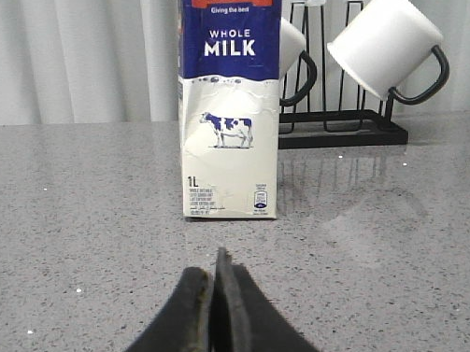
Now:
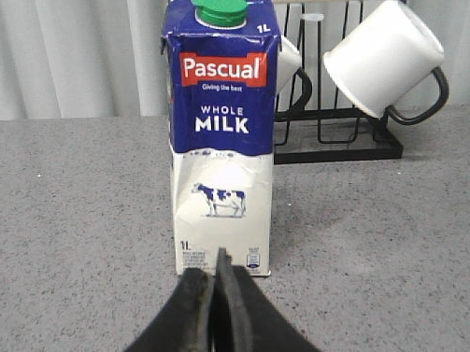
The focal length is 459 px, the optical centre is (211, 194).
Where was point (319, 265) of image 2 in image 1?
[327, 214]
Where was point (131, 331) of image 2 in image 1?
[136, 259]
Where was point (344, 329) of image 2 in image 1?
[354, 256]
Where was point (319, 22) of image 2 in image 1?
[321, 7]
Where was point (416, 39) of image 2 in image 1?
[414, 15]
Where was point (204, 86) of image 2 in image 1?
[213, 9]
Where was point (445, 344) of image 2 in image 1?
[460, 266]
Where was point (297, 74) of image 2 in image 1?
[302, 57]
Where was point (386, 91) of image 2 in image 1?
[388, 70]
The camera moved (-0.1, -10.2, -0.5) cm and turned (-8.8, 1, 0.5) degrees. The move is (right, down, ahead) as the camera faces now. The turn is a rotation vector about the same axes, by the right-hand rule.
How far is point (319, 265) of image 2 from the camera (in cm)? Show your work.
In image 1: (327, 214)
Lens distortion: small
Corrected for the turn = (327, 214) rotated by (8.8, -1, -0.5) degrees = (319, 142)
Shift in y = 142 − 265 = -123 px
Pixels from centre = 142 − 194 = -52 px
Depth = (focal length × move down − pixels from centre × move ahead) ÷ shift = (459 × (-10.2) − (-52) × (-0.5)) ÷ (-123) = (-4681.8 − 26) ÷ (-123) = -4707.8 ÷ (-123) = 38.3 cm
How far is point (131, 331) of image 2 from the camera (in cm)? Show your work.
In image 1: (136, 259)
Lens distortion: small
Corrected for the turn = (136, 259) rotated by (8.8, -1, -0.5) degrees = (129, 189)
Shift in y = 189 − 331 = -142 px
Pixels from centre = 189 − 194 = -5 px
Depth = (focal length × move down − pixels from centre × move ahead) ÷ shift = (459 × (-10.2) − (-5) × (-0.5)) ÷ (-142) = (-4681.8 − 2.5) ÷ (-142) = -4684.3 ÷ (-142) = 33.0 cm
